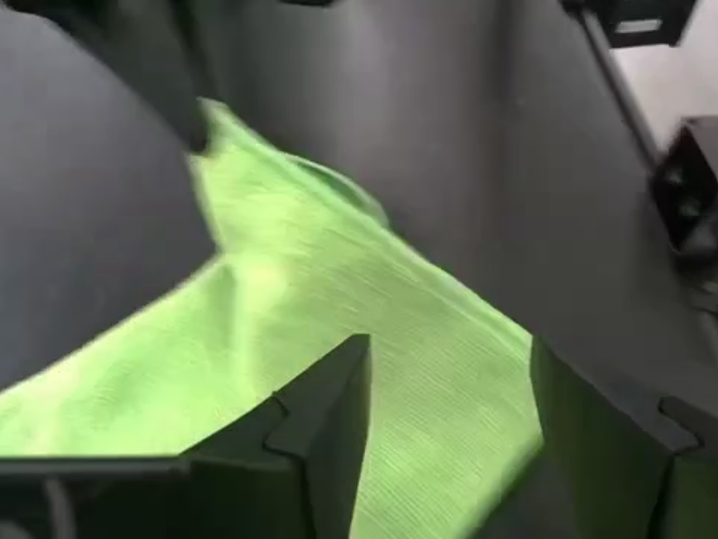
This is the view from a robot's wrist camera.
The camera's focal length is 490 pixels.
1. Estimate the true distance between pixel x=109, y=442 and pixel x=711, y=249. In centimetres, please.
25.3 cm.
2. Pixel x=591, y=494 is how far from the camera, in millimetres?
75 mm.
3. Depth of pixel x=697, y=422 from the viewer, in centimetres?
6.0 cm.
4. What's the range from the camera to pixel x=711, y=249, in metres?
0.185 m.
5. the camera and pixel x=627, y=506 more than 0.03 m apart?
Yes.
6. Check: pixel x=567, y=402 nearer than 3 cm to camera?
No.
